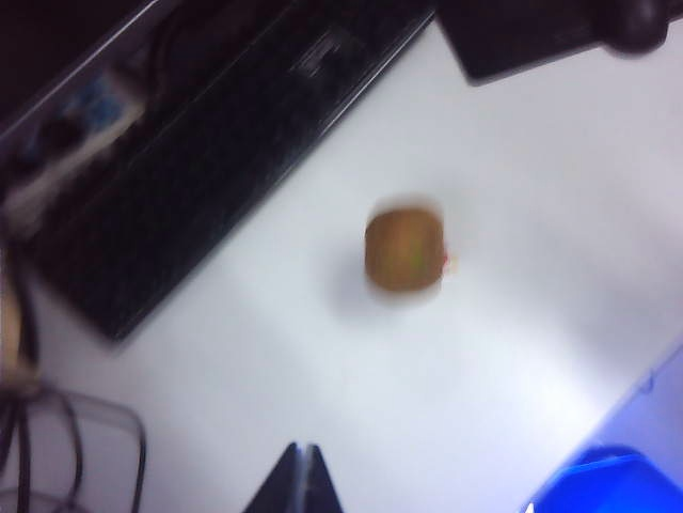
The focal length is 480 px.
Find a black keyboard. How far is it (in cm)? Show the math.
Pixel: (124, 235)
Edge pixels: (191, 95), (278, 181)
Apparent size = √((278 − 191)² + (181 − 95)²) = 122 px
True size ≈ 11.2 cm
Depth = focal length × true size ÷ apparent size = 480 × 11.2 ÷ 122 = 44.1 cm
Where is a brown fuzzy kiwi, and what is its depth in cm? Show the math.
Pixel: (403, 237)
Edge pixels: (404, 208), (404, 291)
Apparent size = 291 − 208 = 83 px
True size ≈ 5.3 cm
Depth = focal length × true size ÷ apparent size = 480 × 5.3 ÷ 83 = 30.7 cm
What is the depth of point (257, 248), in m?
0.43
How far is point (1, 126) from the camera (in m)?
0.32
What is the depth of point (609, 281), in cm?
38.5
